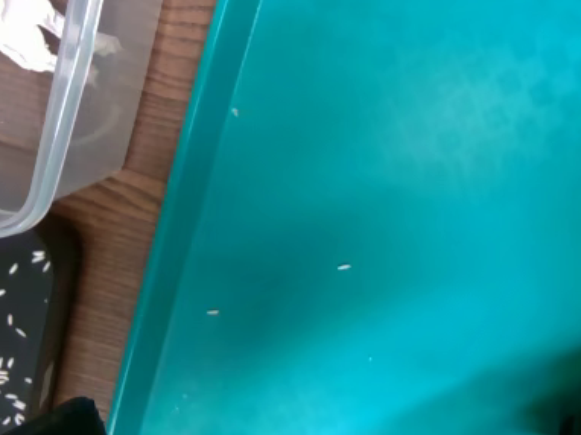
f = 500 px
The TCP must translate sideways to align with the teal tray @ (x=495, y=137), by 3.1 inches to the right.
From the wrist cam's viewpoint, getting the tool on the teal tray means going up.
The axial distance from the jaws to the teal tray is 7.1 inches.
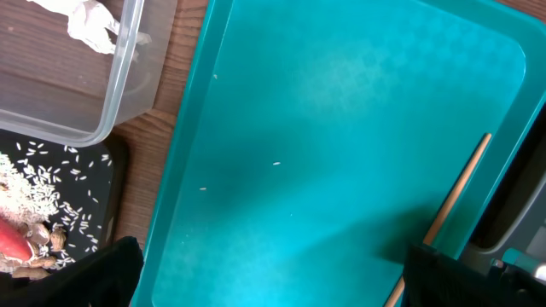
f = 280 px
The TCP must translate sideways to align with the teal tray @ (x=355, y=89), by 2.9 inches to the right.
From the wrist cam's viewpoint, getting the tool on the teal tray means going up.
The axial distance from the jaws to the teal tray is 7.1 inches.
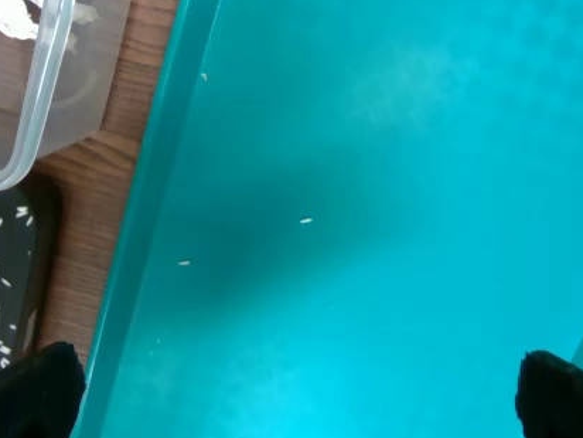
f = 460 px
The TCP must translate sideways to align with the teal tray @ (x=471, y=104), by 3.7 inches to the right.
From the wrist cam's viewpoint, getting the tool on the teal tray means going up.
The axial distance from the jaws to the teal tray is 7.1 inches.
